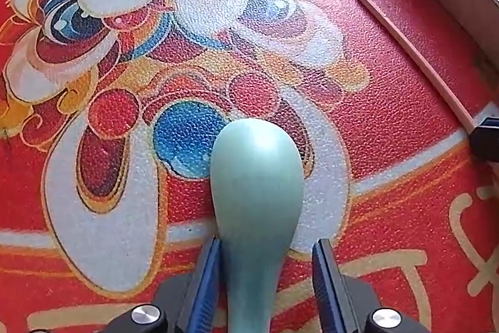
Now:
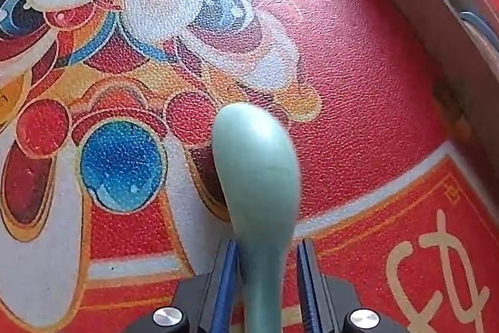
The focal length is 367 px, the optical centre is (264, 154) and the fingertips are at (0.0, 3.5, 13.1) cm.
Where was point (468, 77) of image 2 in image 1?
out of view
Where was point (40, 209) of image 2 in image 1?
[116, 182]
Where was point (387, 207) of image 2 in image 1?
[443, 162]
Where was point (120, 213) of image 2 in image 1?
[194, 180]
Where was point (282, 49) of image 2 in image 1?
[327, 31]
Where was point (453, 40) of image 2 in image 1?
[484, 14]
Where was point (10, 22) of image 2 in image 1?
[70, 29]
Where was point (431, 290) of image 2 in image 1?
[495, 239]
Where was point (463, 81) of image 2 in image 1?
out of view
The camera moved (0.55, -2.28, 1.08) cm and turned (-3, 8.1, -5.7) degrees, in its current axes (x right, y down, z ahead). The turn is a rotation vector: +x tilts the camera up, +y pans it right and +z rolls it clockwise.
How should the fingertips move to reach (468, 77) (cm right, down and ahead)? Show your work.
In image 1: out of view, so can't triangulate
Estimated depth ≈ 21.6 cm
Right of the camera ≈ 13.7 cm
Down from the camera ≈ -5.2 cm
From the fingertips = (right, down, depth) - fingertips = (13.7, -5.2, 21.6) - (0.0, 3.5, 13.1) = (13.7, -8.7, 8.5) cm
Would closing now pinch that exact spot? no
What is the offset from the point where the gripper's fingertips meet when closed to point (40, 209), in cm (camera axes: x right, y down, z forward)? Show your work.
In image 1: (116, 182)
Lens distortion: too large to triangulate
Estimated depth ≈ 11.6 cm
Right of the camera ≈ -8.3 cm
Down from the camera ≈ 2.0 cm
From the fingertips = (right, down, depth) - fingertips = (-8.3, 2.0, 11.6) - (0.0, 3.5, 13.1) = (-8.3, -1.5, -1.5) cm
Would closing now pinch that exact spot? no
